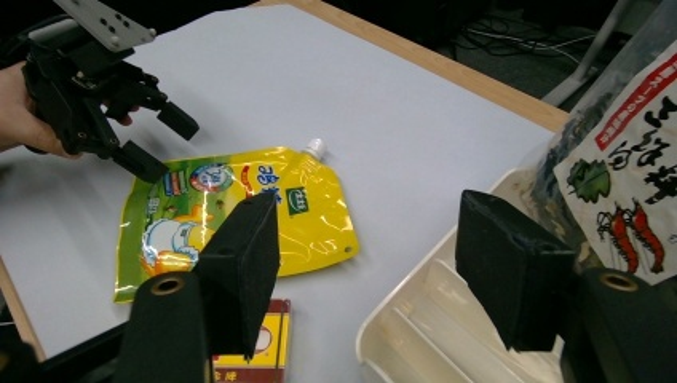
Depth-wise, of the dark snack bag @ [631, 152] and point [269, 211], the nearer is point [269, 211].
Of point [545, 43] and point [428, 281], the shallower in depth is point [428, 281].
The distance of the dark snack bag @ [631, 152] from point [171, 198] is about 346 millimetres.
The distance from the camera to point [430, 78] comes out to 468 millimetres.
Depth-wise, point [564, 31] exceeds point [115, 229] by 1495 millimetres.
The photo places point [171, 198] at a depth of 323 millimetres.
